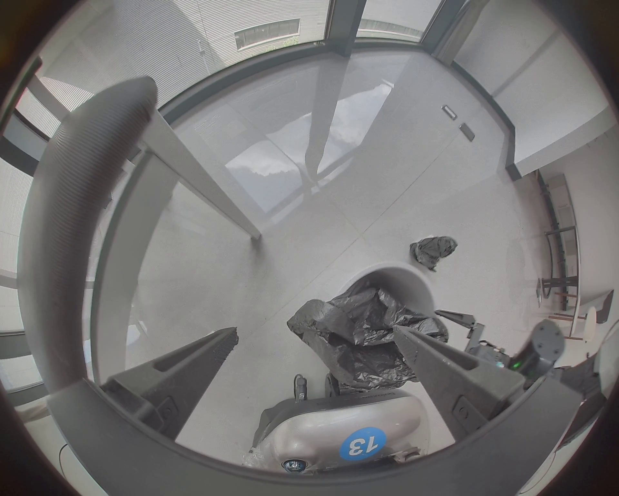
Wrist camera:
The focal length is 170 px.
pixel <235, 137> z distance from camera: 20 in.
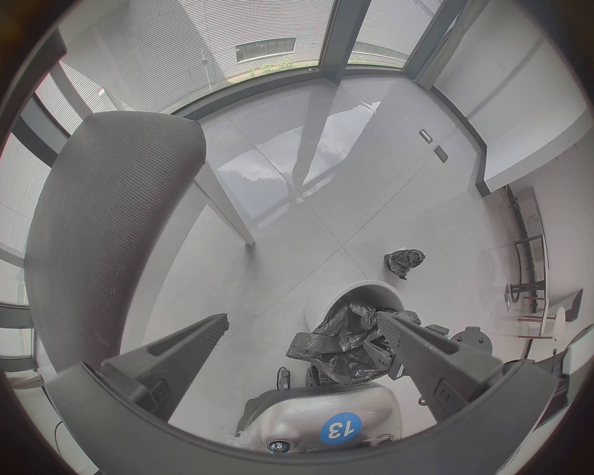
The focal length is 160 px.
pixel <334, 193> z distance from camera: 24 in.
